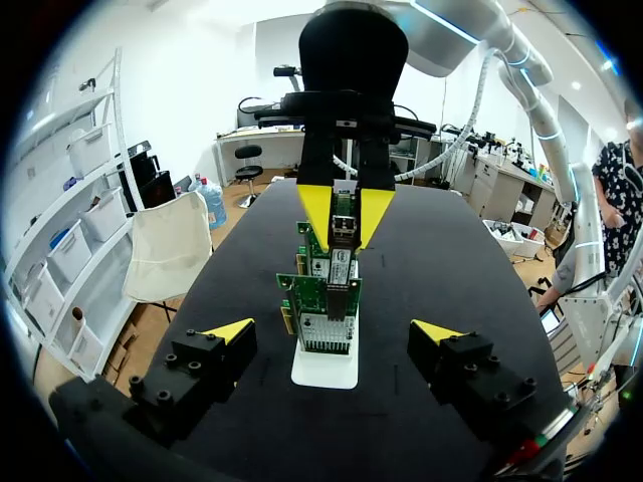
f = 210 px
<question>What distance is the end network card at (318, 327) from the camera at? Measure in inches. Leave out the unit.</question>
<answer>7.2</answer>
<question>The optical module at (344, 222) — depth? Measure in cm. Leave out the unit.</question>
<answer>12.5</answer>
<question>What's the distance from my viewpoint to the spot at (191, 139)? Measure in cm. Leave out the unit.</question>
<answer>182.5</answer>
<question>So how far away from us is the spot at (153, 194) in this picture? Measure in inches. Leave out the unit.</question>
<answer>43.7</answer>
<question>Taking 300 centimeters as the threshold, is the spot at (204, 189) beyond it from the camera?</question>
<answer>Nope.</answer>
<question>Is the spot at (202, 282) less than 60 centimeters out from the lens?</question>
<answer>Yep.</answer>
